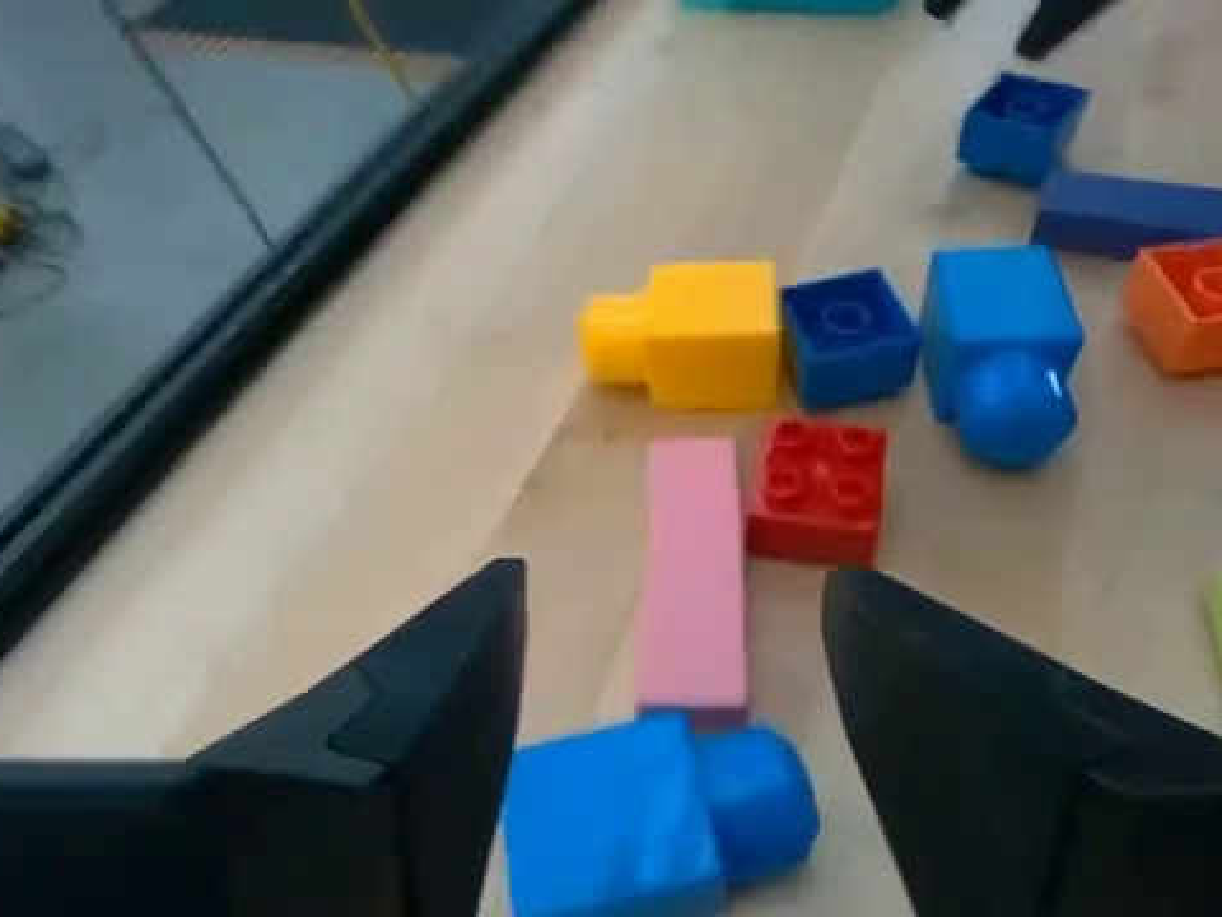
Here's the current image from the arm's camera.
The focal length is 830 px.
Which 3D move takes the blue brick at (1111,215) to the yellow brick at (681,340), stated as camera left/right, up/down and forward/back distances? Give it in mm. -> left: 138, down: 44, back: 28
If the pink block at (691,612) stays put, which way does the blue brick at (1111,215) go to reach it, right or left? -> left
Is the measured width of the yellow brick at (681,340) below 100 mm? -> Yes.
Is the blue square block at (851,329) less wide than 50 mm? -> Yes.
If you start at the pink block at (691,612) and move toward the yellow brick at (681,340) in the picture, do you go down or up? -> up
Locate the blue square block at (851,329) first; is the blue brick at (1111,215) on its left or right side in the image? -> right
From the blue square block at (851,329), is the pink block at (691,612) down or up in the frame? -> down
